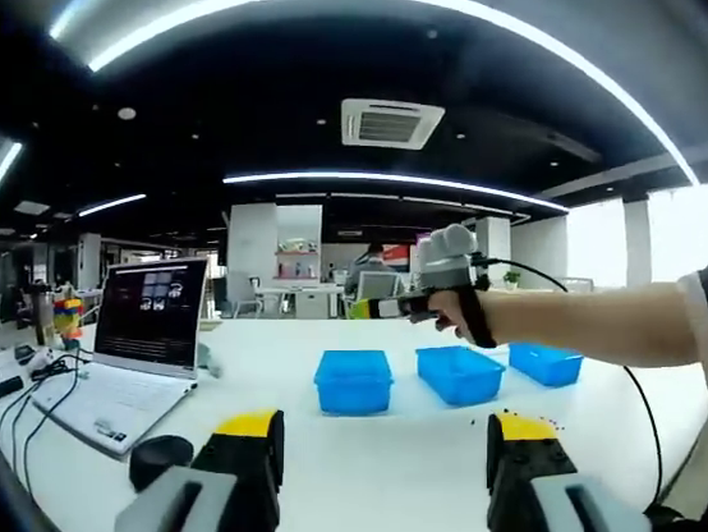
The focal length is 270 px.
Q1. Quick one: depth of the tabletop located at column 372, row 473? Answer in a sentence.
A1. The tabletop located at column 372, row 473 lies at roughly 0.221 meters from the camera.

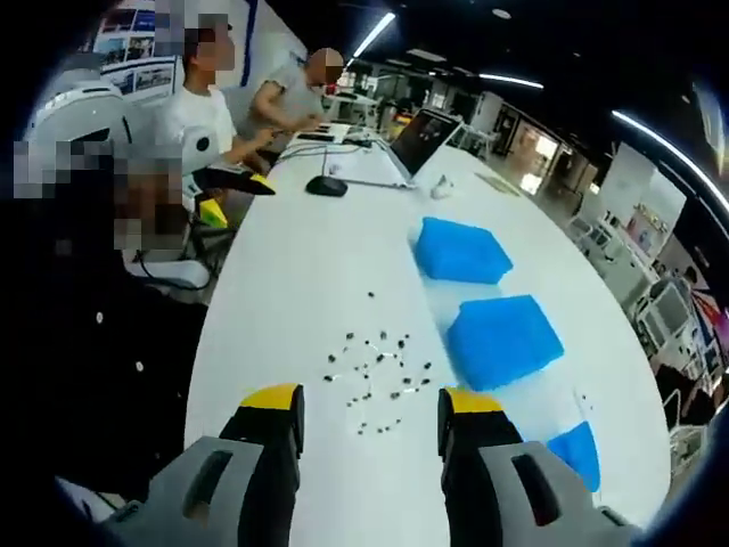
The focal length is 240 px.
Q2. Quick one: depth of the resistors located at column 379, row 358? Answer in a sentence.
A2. The resistors located at column 379, row 358 lies at roughly 0.277 meters from the camera.

